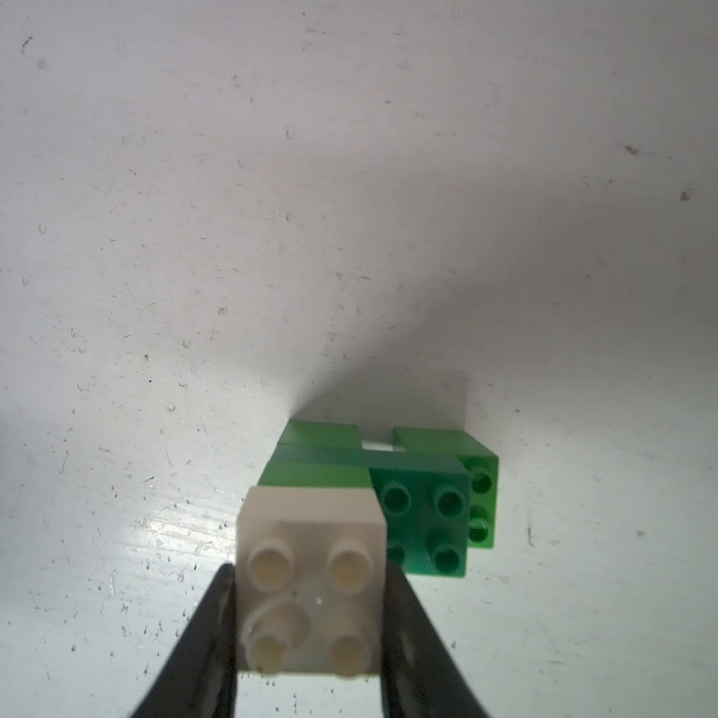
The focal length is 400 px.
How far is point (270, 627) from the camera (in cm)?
8.2
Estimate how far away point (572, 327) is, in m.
0.176
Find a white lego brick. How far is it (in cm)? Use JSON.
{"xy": [310, 534], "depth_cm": 8.5}
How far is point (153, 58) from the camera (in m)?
0.180
